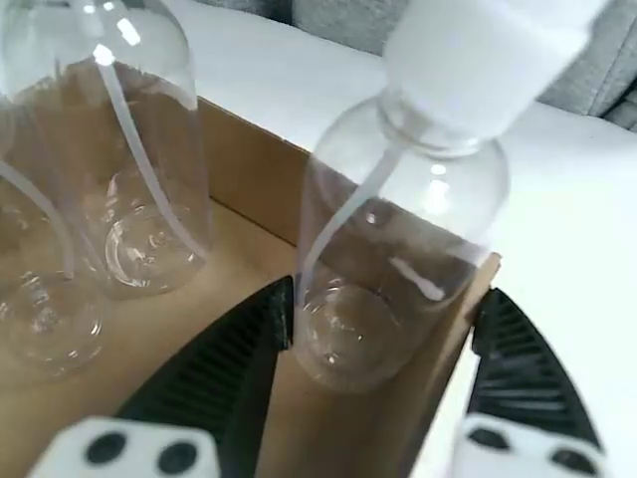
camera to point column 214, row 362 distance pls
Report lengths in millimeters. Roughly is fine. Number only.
97
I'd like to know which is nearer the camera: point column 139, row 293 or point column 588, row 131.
point column 139, row 293
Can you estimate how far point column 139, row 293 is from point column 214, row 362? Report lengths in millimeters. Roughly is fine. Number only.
85
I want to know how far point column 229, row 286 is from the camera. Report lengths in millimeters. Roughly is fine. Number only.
176
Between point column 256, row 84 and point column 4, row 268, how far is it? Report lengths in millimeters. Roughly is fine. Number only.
157
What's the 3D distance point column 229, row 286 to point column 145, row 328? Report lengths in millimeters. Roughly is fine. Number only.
33
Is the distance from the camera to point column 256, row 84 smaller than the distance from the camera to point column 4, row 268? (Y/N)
N
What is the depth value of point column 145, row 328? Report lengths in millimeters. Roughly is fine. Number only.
161
